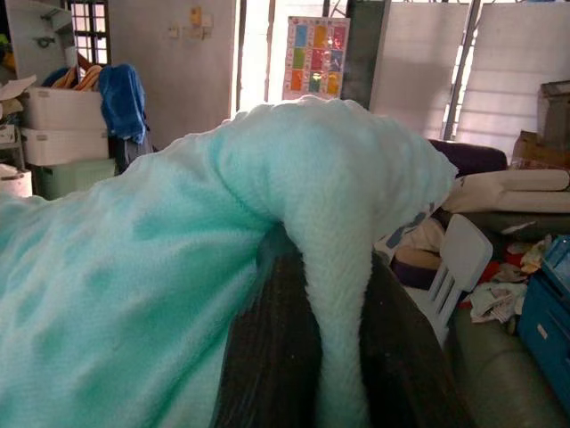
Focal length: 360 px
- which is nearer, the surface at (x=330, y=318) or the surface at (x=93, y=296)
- the surface at (x=330, y=318)
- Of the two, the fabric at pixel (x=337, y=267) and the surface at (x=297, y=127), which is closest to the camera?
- the fabric at pixel (x=337, y=267)
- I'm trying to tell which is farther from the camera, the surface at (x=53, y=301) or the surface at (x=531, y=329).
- the surface at (x=531, y=329)
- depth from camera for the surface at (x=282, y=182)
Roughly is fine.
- 80 mm
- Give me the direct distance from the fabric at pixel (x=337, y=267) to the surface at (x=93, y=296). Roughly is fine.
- 62 mm
